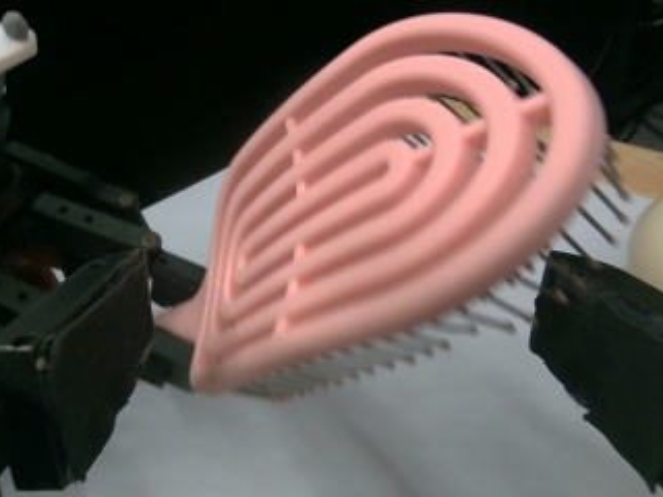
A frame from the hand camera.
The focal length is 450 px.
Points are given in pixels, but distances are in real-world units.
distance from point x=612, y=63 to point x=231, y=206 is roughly 155.0 centimeters
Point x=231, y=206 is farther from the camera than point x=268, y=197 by 2.9 centimeters.
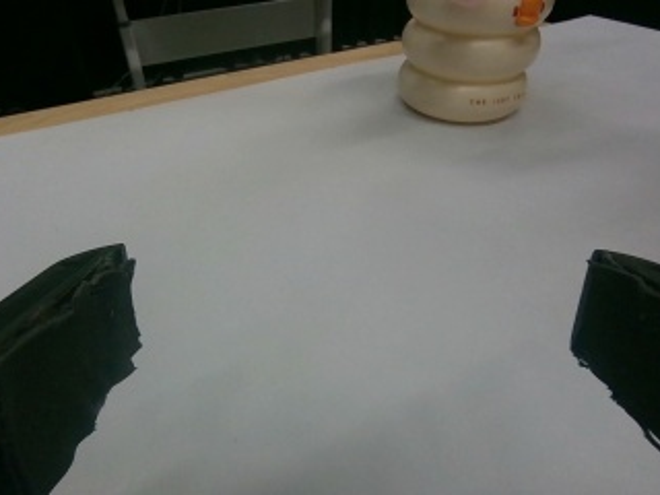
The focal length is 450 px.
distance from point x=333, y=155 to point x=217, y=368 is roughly 18.2 centimeters
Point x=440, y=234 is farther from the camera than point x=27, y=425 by 19.2 centimeters.
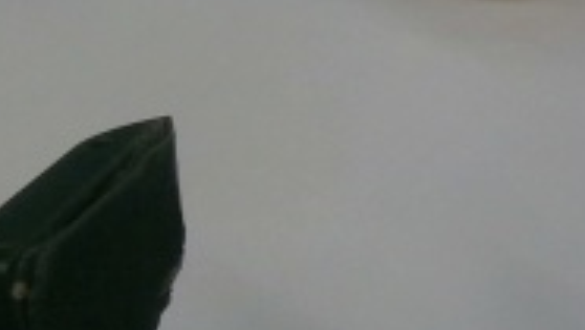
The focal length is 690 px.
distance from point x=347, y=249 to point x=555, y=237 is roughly 6.3 centimeters
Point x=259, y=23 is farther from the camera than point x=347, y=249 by 9.7 centimeters.
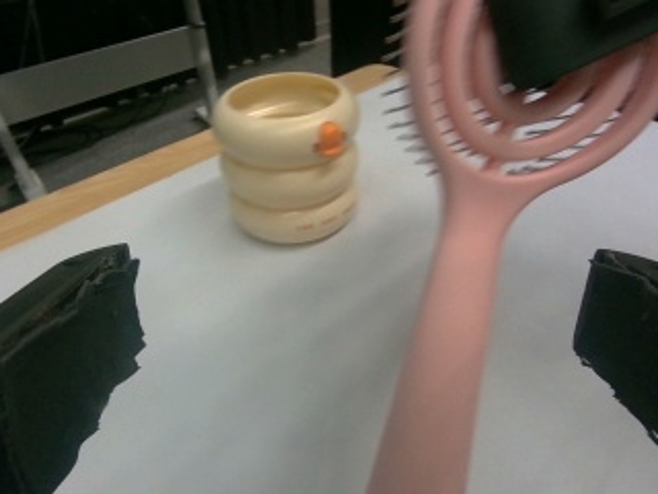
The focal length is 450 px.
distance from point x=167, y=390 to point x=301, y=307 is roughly 9.4 centimeters
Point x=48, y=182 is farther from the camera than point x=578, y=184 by 119.5 centimeters.
